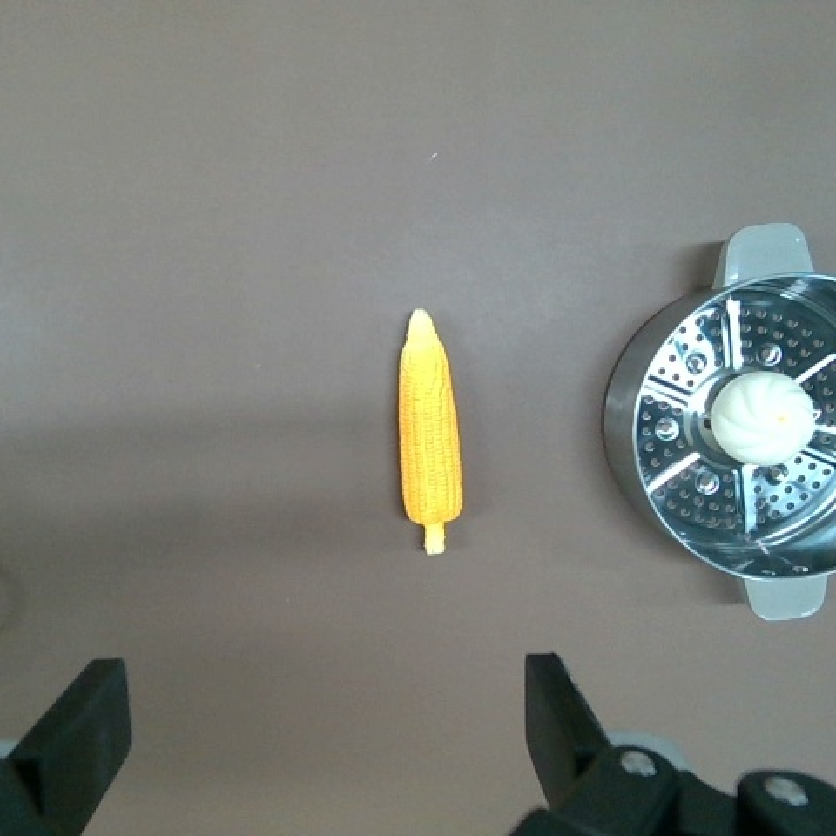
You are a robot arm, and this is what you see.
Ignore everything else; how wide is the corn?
0.047m

